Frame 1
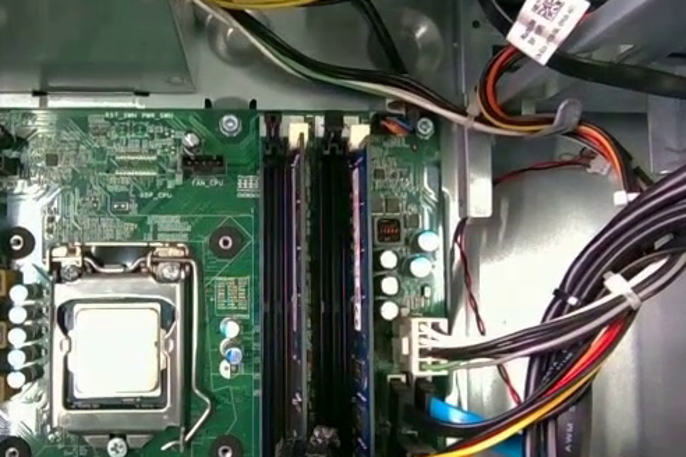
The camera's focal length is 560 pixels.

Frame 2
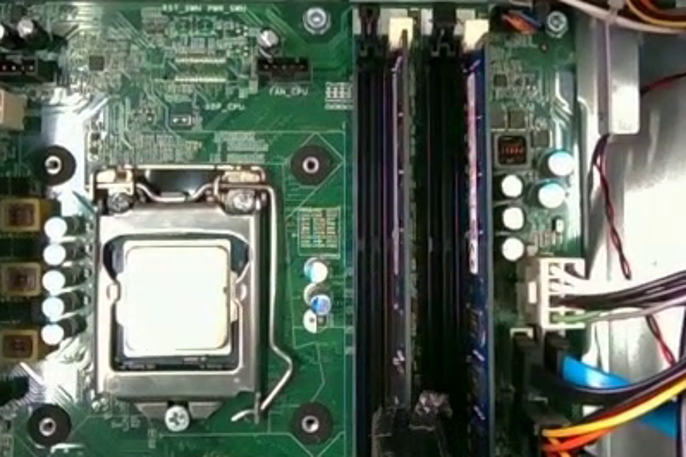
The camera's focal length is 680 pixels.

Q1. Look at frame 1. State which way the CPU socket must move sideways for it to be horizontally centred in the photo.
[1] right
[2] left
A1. 1

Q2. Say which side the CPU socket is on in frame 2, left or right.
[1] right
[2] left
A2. 2

